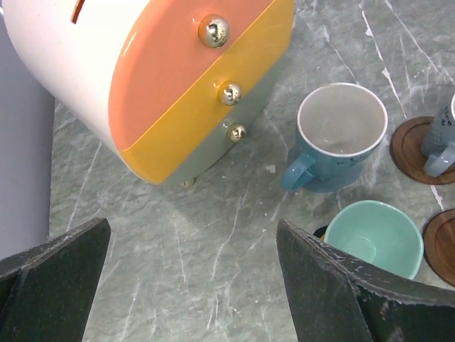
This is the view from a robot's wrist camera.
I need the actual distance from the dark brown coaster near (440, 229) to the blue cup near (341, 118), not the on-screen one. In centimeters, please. 16.7
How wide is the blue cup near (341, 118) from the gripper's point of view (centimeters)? 7.0
